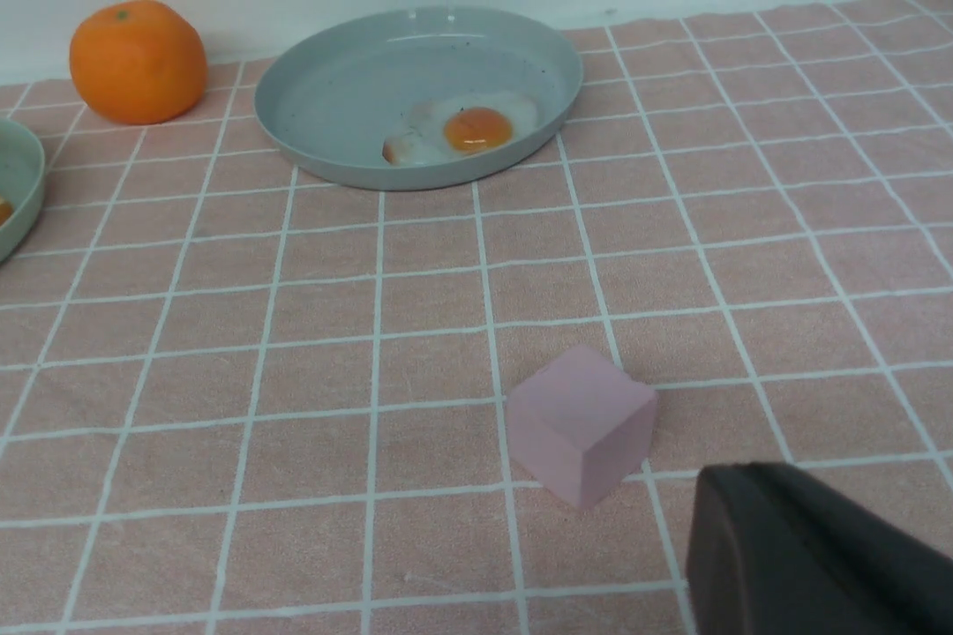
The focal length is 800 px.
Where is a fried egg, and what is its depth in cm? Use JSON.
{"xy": [468, 130], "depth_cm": 42.4}
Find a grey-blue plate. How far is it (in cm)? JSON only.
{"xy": [345, 97], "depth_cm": 48.5}
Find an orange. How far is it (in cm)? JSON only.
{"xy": [138, 60], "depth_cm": 45.8}
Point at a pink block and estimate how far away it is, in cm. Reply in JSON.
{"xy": [581, 423], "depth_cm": 23.0}
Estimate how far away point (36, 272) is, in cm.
39.2
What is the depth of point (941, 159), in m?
0.38
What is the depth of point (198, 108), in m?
0.50
